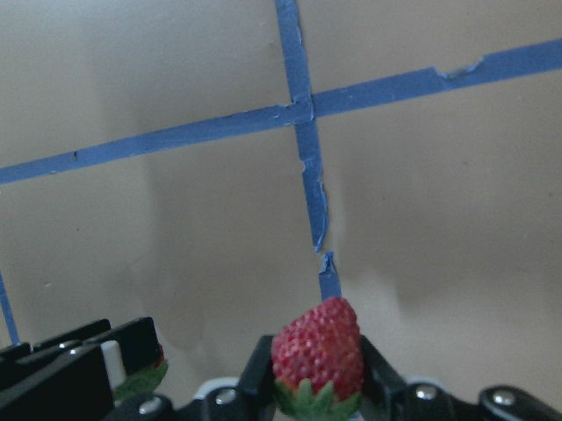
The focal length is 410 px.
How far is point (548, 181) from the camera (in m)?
0.15
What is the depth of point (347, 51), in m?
0.16
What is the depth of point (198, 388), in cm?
22.9
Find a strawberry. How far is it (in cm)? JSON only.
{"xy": [317, 357], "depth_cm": 13.0}
